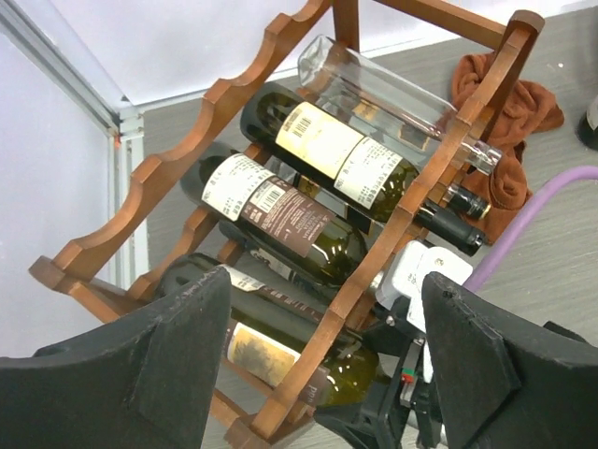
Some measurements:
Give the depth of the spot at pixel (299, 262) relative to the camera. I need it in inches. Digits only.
15.5

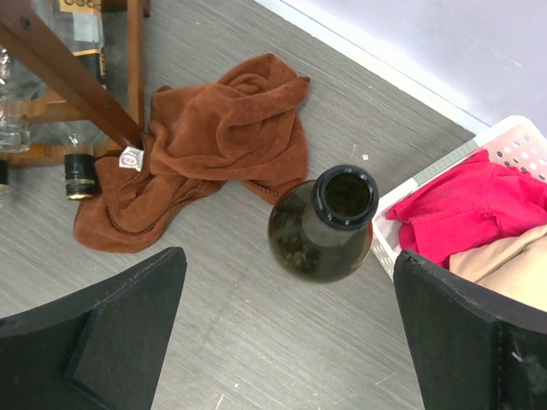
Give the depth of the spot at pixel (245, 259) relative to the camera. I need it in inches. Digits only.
17.1

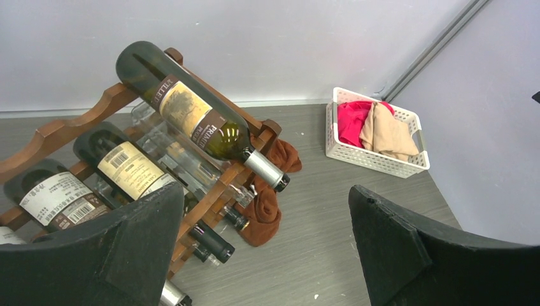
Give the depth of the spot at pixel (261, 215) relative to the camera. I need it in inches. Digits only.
23.6

